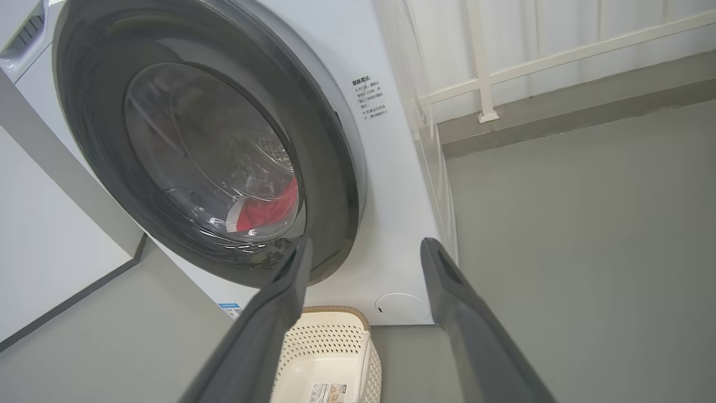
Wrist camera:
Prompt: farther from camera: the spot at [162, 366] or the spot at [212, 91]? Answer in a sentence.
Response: Of the spot at [162, 366] and the spot at [212, 91], the camera is farther from the spot at [162, 366].

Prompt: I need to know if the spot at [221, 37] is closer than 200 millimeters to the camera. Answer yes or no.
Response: No.

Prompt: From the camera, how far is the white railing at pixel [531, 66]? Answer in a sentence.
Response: The picture puts the white railing at pixel [531, 66] at a depth of 787 millimeters.

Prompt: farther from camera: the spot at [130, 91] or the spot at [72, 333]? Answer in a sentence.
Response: Given the spot at [130, 91] and the spot at [72, 333], the farther one from the lens is the spot at [72, 333].

